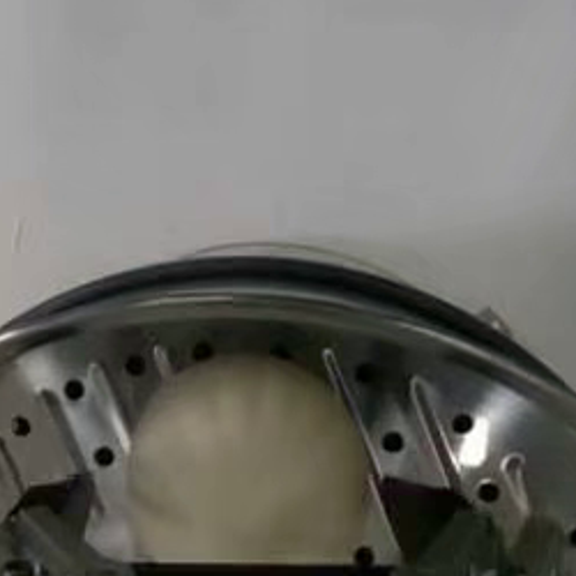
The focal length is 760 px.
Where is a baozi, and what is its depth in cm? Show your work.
Location: (238, 459)
Opposite edges: (123, 458), (367, 458)
Size in pixels = 367 - 123 = 244 px
Real size ≈ 7.3 cm
Depth = focal length * real size / size in pixels = 760 * 7.3 / 244 = 22.7 cm
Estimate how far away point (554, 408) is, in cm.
17.0
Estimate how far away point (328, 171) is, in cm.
37.6
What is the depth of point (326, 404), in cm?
22.3
